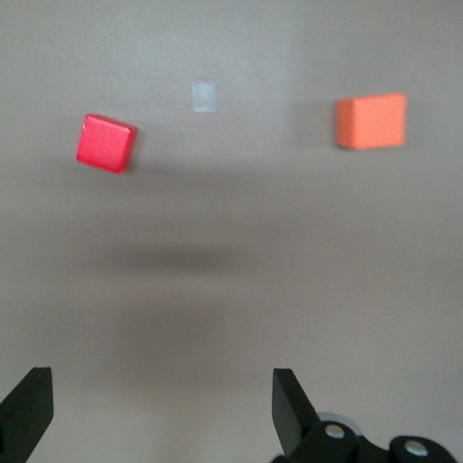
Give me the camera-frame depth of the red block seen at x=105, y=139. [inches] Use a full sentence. The z-distance from the camera to the red block seen at x=105, y=139 is 15.3 inches.
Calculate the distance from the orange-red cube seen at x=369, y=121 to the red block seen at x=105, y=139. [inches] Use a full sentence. The straight-line distance between the orange-red cube seen at x=369, y=121 and the red block seen at x=105, y=139 is 10.7 inches.
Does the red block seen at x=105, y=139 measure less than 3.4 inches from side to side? Yes
